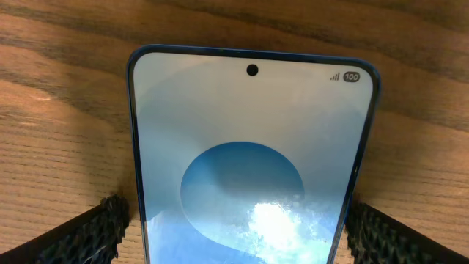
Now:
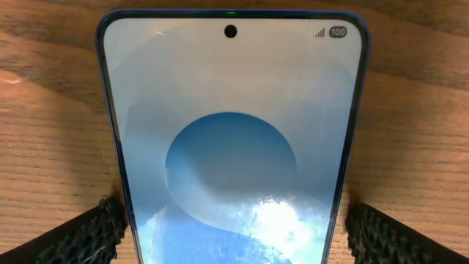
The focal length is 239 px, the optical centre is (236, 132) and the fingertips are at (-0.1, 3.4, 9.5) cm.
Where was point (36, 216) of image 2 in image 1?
[52, 223]
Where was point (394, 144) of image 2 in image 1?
[396, 177]
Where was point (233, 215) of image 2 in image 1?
[241, 235]
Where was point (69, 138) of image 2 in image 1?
[90, 153]
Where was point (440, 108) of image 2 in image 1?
[442, 146]
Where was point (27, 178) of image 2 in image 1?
[47, 187]
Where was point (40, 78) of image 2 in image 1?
[69, 97]
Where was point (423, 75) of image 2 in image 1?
[427, 115]
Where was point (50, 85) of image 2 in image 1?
[78, 104]
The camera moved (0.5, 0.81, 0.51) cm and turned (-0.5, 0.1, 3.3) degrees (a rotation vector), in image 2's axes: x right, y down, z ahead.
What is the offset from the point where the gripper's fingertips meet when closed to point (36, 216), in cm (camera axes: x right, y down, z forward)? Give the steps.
In image 1: (52, 223)
Lens distortion: small
Without the rotation = (52, 223) rotated by (0.5, -0.1, -3.3) degrees = (57, 231)
Disparity in x = 57 − 36 = 21 px
Pixels from centre = 57 − 236 = -179 px
Depth = (focal length × move right − pixels from centre × move ahead) ÷ disparity = (239 × 0.5 − (-179) × 0.51) ÷ 21 = (119.5 − (-91.29)) ÷ 21 = 210.79 ÷ 21 = 10.0 cm
Right of the camera ≈ -8.5 cm
Down from the camera ≈ 3.6 cm
Offset = (right, down, depth) − fingertips = (-8.5, 3.6, 10.0) − (-0.1, 3.4, 9.5) = (-8.4, 0.2, 0.5) cm
Between the fingers? no
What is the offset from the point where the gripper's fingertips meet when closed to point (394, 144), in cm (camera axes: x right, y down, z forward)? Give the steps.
In image 1: (396, 177)
Lens distortion: small
Without the rotation = (396, 177) rotated by (0.5, -0.1, -3.3) degrees = (397, 166)
Disparity in y = 166 − 144 = 22 px
Pixels from centre = 166 − 132 = 34 px
Depth = (focal length × move down − pixels from centre × move ahead) ÷ disparity = (239 × 0.81 − 34 × 0.51) ÷ 22 = (193.59 − 17.34) ÷ 22 = 176.25 ÷ 22 = 8.0 cm
Right of the camera = (x − centre x) × depth ÷ focal length = (394 − 236) × 8.0 ÷ 239 = 5.3 cm
Down from the camera = (y − centre y) × depth ÷ focal length = (144 − 132) × 8.0 ÷ 239 = 0.4 cm
Offset = (right, down, depth) − fingertips = (5.3, 0.4, 8.0) − (-0.1, 3.4, 9.5) = (5.4, -3.0, -1.5) cm
Between the fingers? no
